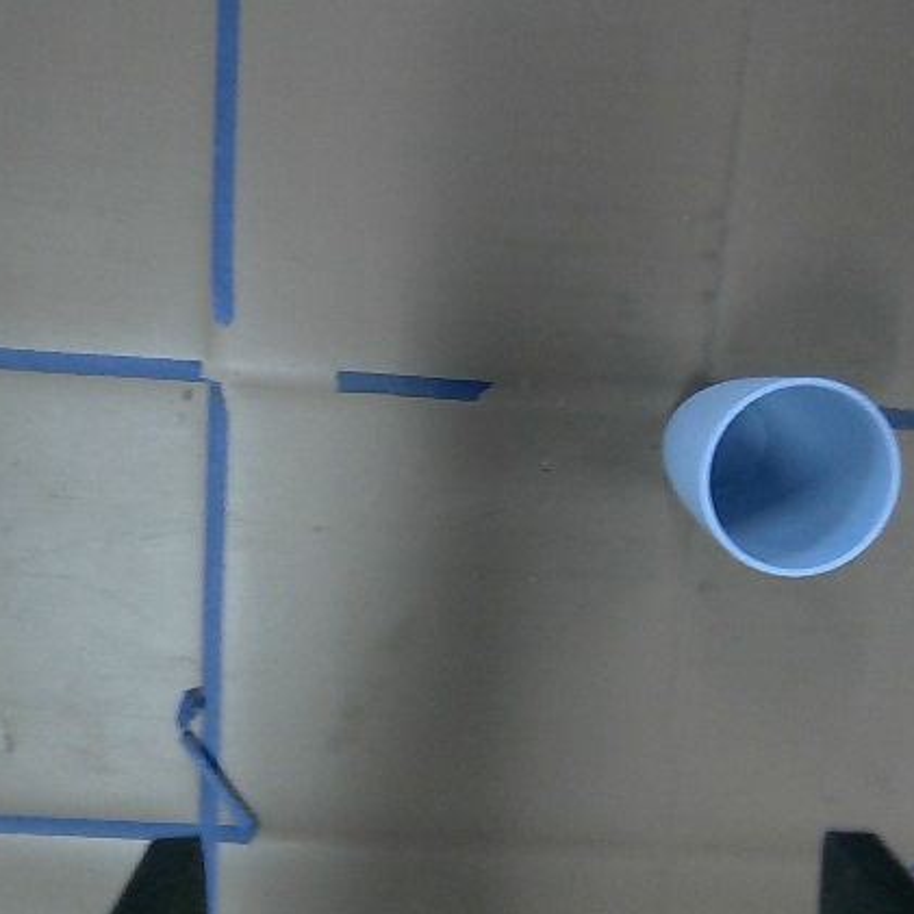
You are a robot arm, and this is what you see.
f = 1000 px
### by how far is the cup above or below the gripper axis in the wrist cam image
A correction of 3.2 centimeters up.

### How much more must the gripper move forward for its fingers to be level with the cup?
About 31.8 centimeters, forward only.

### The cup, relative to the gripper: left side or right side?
For the cup, it's right.

